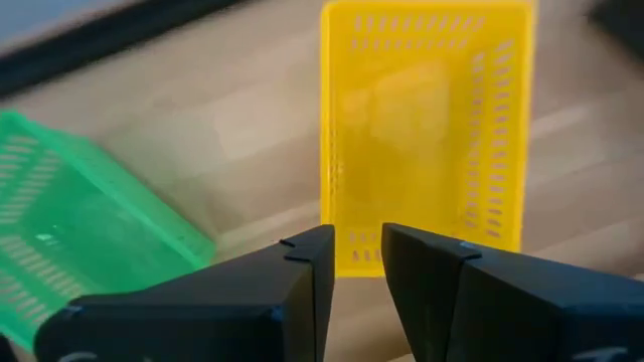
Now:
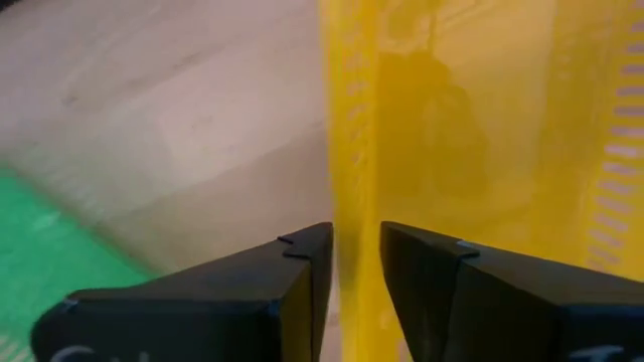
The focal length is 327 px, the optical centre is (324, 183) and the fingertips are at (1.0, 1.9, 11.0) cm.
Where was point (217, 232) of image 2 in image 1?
[242, 196]
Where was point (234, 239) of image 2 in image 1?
[253, 201]
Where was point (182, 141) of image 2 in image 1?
[226, 133]
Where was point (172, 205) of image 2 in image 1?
[213, 176]
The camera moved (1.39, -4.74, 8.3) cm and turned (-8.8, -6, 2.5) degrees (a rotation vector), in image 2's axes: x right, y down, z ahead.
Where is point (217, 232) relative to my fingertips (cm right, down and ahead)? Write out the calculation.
In image 1: (242, 196)
Lens distortion: small
With the camera's turn undone = (242, 196) rotated by (8.8, 6, -2.5) degrees = (277, 149)
Disparity in y = 149 - 232 = -83 px
Pixels from centre = 149 - 183 = -34 px
Depth = (focal length · move down - pixels from centre · move ahead) / disparity = (327 · (-4.74) - (-34) · 8.3) / (-83) = (-1549.98 - (-282.2)) / (-83) = -1267.78 / (-83) = 15.3 cm
Right of the camera = (x - centre x) · depth / focal length = (217 - 324) · 15.3 / 327 = -5.0 cm
Down from the camera = (y - centre y) · depth / focal length = (232 - 183) · 15.3 / 327 = 2.3 cm
From the fingertips = (right, down, depth) - fingertips = (-5.0, 2.3, 15.3) - (1.0, 1.9, 11.0) = (-6.0, 0.4, 4.3) cm
If I closed now, would that point be between the fingertips? no
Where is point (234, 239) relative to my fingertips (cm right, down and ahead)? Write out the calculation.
In image 1: (253, 201)
Lens distortion: small
With the camera's turn undone = (253, 201) rotated by (8.8, 6, -2.5) degrees = (288, 153)
Disparity in y = 153 - 239 = -86 px
Pixels from centre = 153 - 183 = -30 px
Depth = (focal length · move down - pixels from centre · move ahead) / disparity = (327 · (-4.74) - (-30) · 8.3) / (-86) = (-1549.98 - (-249)) / (-86) = -1300.98 / (-86) = 15.1 cm
Right of the camera = (x - centre x) · depth / focal length = (234 - 324) · 15.1 / 327 = -4.2 cm
Down from the camera = (y - centre y) · depth / focal length = (239 - 183) · 15.1 / 327 = 2.6 cm
From the fingertips = (right, down, depth) - fingertips = (-4.2, 2.6, 15.1) - (1.0, 1.9, 11.0) = (-5.2, 0.7, 4.1) cm
If I closed now, would that point be between the fingertips? no
